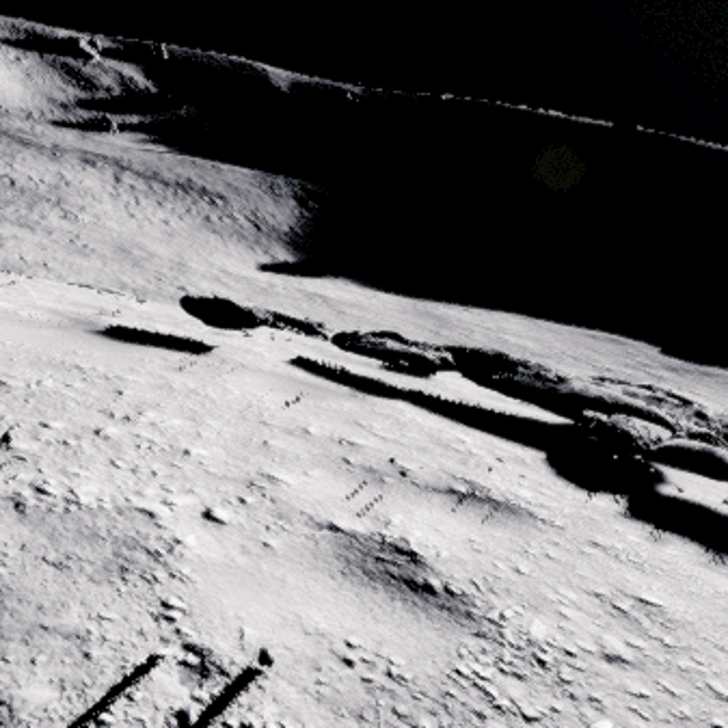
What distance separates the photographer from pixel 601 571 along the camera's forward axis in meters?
2.75

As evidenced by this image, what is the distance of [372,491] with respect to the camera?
3.08 metres

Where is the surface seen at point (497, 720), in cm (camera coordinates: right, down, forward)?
(34, 85, 175)

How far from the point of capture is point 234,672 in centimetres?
174

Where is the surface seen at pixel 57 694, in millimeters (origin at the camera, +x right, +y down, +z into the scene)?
(-604, 655, 1593)

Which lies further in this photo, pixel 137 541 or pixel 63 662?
pixel 137 541

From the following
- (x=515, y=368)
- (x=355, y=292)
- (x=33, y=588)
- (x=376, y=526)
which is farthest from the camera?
(x=355, y=292)

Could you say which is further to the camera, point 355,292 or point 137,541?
point 355,292

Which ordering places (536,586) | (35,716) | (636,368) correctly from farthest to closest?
(636,368)
(536,586)
(35,716)

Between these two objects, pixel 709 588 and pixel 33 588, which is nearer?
pixel 33 588

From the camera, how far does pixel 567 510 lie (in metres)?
3.54

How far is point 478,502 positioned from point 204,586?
1606 mm

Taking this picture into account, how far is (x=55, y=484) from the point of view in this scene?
7.78 feet

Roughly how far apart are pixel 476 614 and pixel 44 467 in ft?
4.86

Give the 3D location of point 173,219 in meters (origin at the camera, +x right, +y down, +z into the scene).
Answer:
(-17.91, -14.28, 68.44)

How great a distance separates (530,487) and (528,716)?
2.13m

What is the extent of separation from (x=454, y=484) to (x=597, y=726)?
1735mm

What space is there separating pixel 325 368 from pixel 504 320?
5162cm

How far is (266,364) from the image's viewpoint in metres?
5.84

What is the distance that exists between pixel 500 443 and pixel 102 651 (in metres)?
3.53

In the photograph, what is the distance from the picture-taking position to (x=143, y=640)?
70.3 inches

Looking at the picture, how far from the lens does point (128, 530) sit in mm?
2208

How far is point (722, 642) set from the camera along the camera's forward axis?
94.6 inches
